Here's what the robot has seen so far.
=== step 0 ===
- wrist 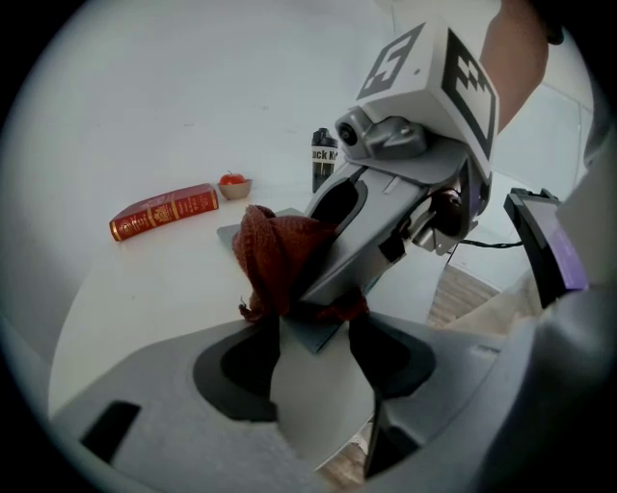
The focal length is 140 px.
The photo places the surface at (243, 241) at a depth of 79 millimeters.
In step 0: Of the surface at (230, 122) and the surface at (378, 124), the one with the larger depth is the surface at (230, 122).
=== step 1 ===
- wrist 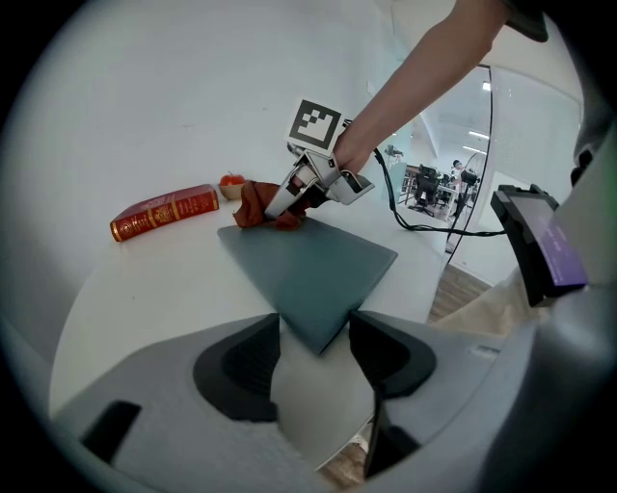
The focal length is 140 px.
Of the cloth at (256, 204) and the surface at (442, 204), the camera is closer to the cloth at (256, 204).
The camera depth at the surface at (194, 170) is 380 millimeters.
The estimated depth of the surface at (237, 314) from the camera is 117 millimeters.
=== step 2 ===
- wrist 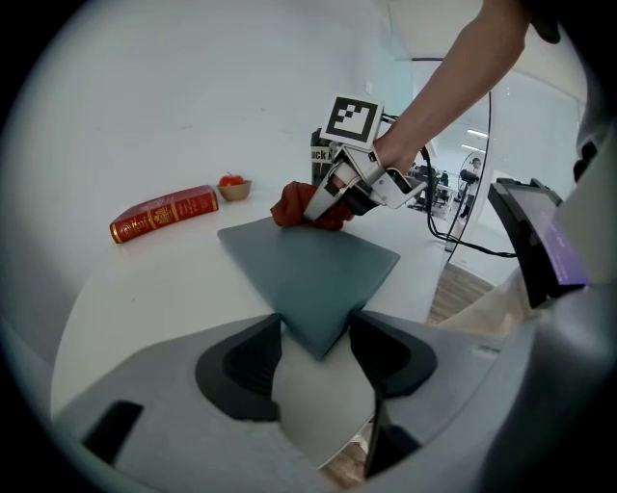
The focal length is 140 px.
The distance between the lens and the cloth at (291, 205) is 219 millimeters.
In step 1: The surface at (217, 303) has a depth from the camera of 123 millimeters.
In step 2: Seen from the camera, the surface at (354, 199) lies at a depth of 214 millimeters.
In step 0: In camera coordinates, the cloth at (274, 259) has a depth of 81 millimeters.
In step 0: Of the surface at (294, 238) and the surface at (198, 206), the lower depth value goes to the surface at (294, 238).
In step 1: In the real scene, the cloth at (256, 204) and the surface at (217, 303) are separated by 154 millimeters, point to point.
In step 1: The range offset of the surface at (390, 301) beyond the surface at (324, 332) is 35 millimeters.
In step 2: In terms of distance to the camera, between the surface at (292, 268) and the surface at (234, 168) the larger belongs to the surface at (234, 168).
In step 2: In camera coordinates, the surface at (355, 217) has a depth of 332 millimeters.
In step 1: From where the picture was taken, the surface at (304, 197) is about 241 millimeters away.
